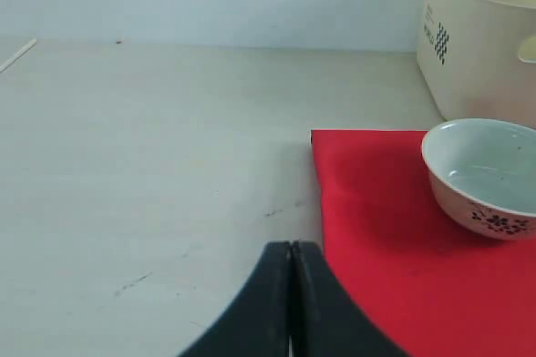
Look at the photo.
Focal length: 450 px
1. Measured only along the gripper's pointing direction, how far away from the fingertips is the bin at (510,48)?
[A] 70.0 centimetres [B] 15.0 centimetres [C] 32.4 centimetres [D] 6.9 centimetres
[C]
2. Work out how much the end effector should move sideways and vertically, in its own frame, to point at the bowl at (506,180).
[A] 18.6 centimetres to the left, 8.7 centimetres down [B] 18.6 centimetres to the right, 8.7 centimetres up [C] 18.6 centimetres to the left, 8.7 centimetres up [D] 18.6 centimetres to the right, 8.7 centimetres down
[D]
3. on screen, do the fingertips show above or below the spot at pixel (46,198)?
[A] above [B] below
[B]
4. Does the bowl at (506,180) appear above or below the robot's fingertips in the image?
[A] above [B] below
[A]
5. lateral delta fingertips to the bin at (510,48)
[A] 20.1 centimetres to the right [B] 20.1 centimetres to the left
[A]
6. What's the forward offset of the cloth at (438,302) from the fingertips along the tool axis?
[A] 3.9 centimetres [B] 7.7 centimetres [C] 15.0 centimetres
[C]
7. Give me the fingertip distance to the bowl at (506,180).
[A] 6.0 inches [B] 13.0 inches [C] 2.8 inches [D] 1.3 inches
[B]
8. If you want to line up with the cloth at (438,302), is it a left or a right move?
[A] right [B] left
[A]
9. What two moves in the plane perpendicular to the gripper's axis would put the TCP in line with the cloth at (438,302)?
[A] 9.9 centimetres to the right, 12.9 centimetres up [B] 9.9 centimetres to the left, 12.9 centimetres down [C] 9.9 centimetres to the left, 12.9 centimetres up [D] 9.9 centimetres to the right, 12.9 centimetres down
[D]
